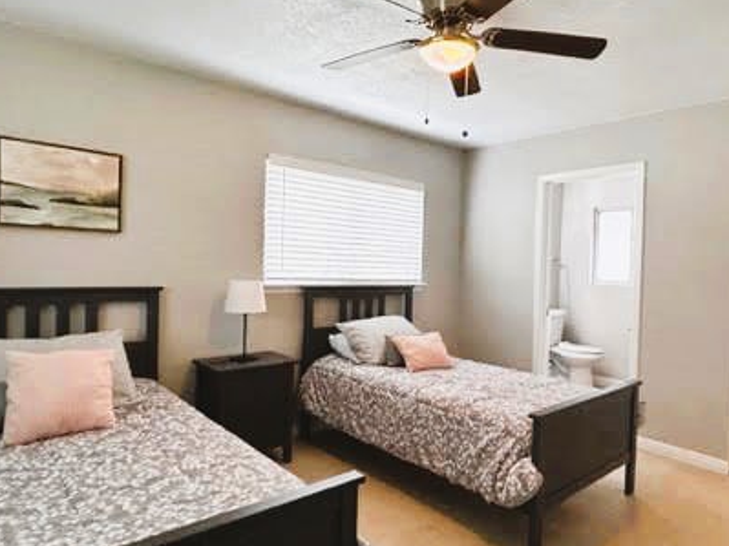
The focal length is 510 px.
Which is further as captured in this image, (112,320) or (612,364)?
(612,364)

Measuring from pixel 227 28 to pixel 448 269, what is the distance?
295cm

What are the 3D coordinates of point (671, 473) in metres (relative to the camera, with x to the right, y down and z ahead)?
(2.03, 1.33, 3.16)

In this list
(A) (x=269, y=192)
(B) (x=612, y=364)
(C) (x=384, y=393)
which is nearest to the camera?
(C) (x=384, y=393)

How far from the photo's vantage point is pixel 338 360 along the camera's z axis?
12.2ft

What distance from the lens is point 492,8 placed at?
176 centimetres

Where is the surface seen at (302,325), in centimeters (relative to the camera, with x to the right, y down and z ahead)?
(-45, 40, 389)

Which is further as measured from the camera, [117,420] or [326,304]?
[326,304]

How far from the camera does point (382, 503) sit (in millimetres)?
2874

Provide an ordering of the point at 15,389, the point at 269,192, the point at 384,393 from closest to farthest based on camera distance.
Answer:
the point at 15,389
the point at 384,393
the point at 269,192

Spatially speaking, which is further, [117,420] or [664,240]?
[664,240]

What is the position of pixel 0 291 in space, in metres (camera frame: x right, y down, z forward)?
(-1.82, 0.09, 2.77)

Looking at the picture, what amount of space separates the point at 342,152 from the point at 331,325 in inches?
54.2

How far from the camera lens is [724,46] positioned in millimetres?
2419

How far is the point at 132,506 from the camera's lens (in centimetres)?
160

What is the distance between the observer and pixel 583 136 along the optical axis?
3963 mm

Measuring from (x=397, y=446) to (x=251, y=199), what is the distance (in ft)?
6.32

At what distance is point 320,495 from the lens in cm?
142

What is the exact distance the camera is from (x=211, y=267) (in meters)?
3.48

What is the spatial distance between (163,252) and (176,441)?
1.48 metres

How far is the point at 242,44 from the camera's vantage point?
2810 mm

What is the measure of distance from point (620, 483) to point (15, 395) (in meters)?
3.21

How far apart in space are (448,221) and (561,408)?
9.01 feet
